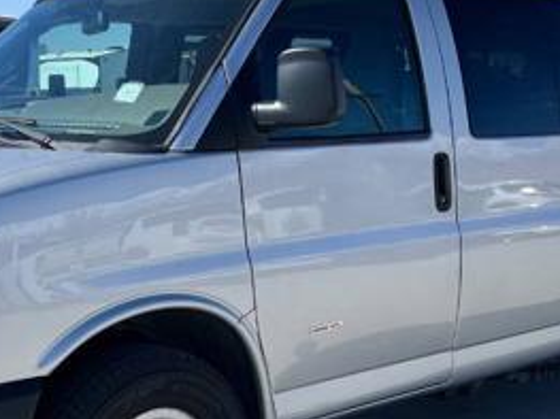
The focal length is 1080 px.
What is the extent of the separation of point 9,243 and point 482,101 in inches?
86.7

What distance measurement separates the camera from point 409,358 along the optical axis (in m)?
4.11

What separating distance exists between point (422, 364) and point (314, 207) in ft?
2.90

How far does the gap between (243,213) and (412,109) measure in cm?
96

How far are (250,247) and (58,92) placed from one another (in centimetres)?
98

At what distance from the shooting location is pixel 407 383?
411 cm

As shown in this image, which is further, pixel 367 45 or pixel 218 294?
pixel 367 45

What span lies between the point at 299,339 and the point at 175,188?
734mm

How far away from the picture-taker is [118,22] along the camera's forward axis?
404 cm

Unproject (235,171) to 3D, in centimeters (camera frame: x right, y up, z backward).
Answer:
(-14, 12, -347)

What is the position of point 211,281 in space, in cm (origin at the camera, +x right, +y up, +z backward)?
(-22, -23, -339)

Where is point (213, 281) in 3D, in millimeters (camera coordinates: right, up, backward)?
(-209, -229, -3391)

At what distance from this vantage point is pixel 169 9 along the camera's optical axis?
12.8 feet

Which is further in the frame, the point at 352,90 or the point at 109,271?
the point at 352,90

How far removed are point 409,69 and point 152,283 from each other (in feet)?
4.85

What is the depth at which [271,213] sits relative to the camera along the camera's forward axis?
3.57 meters

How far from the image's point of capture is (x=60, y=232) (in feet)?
9.98

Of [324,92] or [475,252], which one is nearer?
[324,92]

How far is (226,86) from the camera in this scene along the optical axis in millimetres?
3501

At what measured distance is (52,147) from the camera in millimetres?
3413

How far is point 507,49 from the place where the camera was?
4.61 metres
